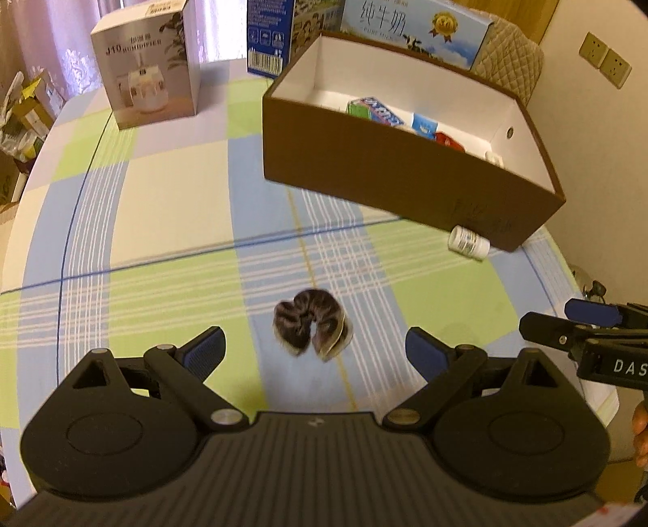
Operator: What is the Euclidean distance between the humidifier box at 149,65 and the dark brown scrunchie at 310,324?
Robot: Roughly 39.1 centimeters in a straight line.
Operator: Depth reading at the dark brown scrunchie at 310,324?
Robot: Its depth is about 24.8 centimeters.
Operator: which is deeper point 78,124 or the humidifier box at 149,65
Robot: Point 78,124 is more distant.
Operator: please estimate depth for point 254,193
Robot: Depth: 34.4 centimeters.
Operator: distance from camera to point 318,282?
Robot: Maybe 30.0 centimeters.
Operator: ok so point 79,266 and point 133,113, which one is further away from the camera in this shot
Robot: Point 133,113 is deeper.
Operator: Guess how far point 429,265 is from the lens.
Robot: It's roughly 32.4 centimeters from the lens.
